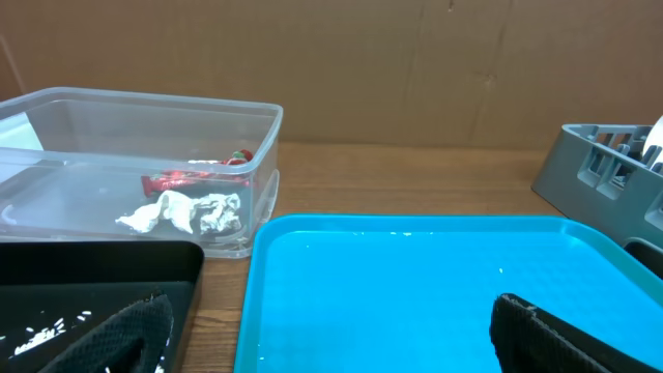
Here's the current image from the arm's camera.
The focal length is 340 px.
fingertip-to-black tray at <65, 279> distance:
30.9 centimetres
